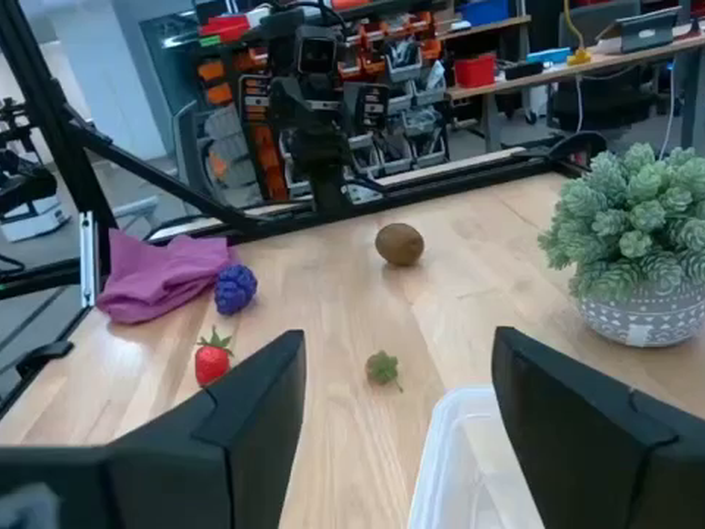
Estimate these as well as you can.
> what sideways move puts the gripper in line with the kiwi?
Right: 5cm
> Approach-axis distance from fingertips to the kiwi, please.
Around 43cm
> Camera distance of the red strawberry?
Around 44cm
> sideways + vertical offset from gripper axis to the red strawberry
Left: 14cm / down: 17cm
